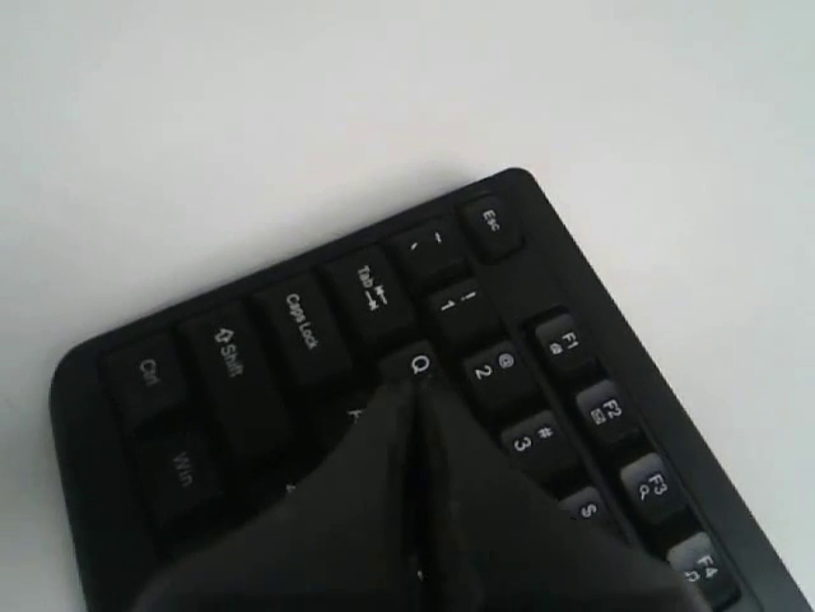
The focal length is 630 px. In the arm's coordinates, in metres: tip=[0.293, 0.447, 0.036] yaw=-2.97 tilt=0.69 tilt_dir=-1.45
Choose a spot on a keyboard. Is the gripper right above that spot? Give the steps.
Keyboard: pixel (194, 415)
Spot straight below the gripper: (400, 469)
Gap right in the image ≈ -0.049 m
Gap up in the image ≈ 0.011 m
Image right, in the arm's axes = (cos(yaw), sin(yaw)) = (cos(-2.97), sin(-2.97)) = (-0.985, -0.171)
Image up, in the arm's axes = (-sin(yaw), cos(yaw)) = (0.171, -0.985)
Move = gap right × image right + gap up × image up = -0.049 × (-0.985, -0.171) + 0.011 × (0.171, -0.985) = (0.050, -0.002) m
New position = tip + move = (0.293, 0.447) + (0.050, -0.002) = (0.343, 0.445) m
Length of the move = √(0.050² + (-0.002)²) = 0.050 m
Lined up (within 0.02 m)? 0.050 ≥ 0.02, so no
